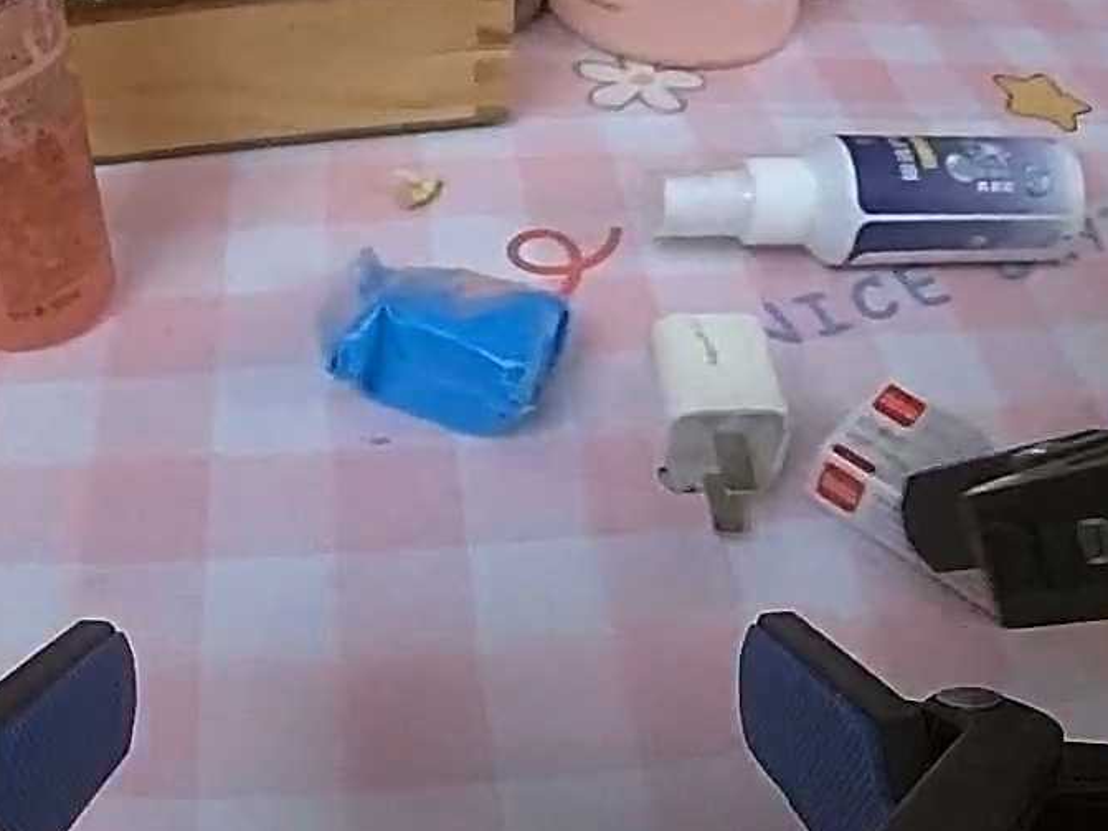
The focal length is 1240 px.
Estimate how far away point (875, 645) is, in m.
0.231
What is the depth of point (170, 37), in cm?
31.9
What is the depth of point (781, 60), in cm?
39.1
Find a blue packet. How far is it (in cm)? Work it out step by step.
Position in the image: (443, 344)
Endpoints: (420, 417), (460, 269)
Size in the image = sqrt((460 - 420)^2 + (417 - 269)^2) = 153 px
Actual size: about 3.4 cm
Depth = focal length * actual size / size in the image = 1240 * 3.4 / 153 = 27.6 cm
